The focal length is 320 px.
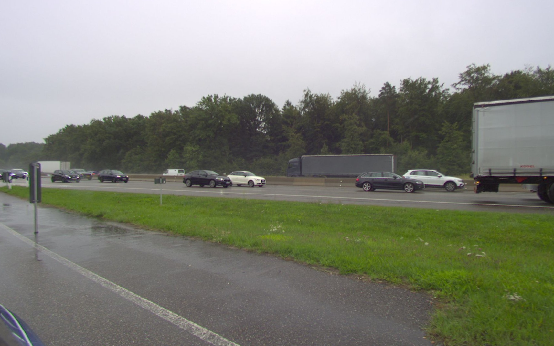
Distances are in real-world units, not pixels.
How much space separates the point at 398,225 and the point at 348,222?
136cm

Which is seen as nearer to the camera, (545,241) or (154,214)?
(545,241)

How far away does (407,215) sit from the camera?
9403mm

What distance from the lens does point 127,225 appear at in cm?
941

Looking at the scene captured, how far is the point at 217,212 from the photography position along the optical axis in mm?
11837

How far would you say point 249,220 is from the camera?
34.2 feet

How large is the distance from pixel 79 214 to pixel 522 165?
54.1ft

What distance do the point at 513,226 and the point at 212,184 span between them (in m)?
21.4

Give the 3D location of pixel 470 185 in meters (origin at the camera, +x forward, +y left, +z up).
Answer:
(14.89, -8.92, -0.56)

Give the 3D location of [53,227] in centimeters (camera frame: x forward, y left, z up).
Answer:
(915, 632, -150)

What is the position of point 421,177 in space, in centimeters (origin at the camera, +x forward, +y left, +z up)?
(2498, -1120, -37)

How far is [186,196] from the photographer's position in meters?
15.5

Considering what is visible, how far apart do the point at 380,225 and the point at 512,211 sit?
3853mm

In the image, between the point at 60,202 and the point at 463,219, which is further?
the point at 60,202

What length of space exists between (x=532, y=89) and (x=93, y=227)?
91.2 meters

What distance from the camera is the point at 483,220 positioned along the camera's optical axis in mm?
8408

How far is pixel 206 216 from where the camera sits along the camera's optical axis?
11400 mm

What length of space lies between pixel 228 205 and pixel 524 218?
30.8 feet

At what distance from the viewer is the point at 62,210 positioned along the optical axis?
42.8 feet

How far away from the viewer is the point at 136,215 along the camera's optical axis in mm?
10971

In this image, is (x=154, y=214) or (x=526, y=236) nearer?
(x=526, y=236)

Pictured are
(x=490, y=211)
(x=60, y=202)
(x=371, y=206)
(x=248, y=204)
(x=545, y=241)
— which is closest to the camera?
(x=545, y=241)

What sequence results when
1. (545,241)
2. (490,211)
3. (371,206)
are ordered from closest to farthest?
(545,241)
(490,211)
(371,206)
